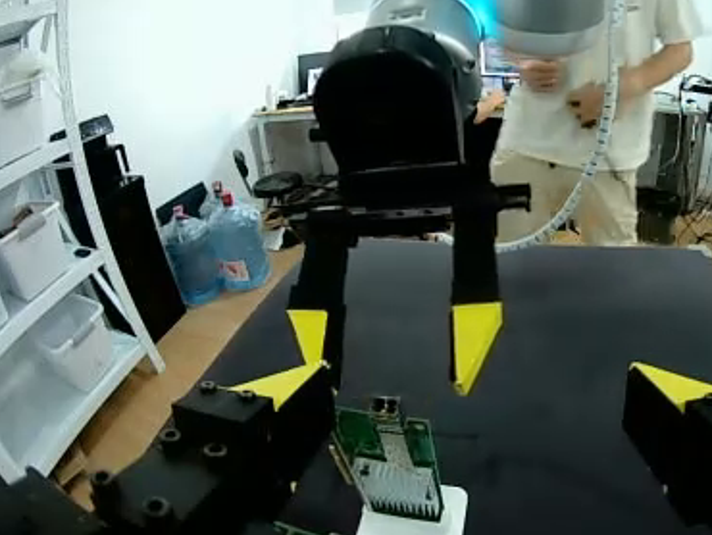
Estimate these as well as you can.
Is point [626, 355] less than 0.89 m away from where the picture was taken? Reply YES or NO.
YES.
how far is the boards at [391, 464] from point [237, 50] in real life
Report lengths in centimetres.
About 294.1 cm.
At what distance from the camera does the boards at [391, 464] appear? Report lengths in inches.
About 9.0 in.
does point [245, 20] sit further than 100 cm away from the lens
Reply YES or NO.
YES.
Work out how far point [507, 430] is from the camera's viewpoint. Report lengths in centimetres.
About 33.8 cm.
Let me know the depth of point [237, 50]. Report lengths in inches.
About 99.2 in.
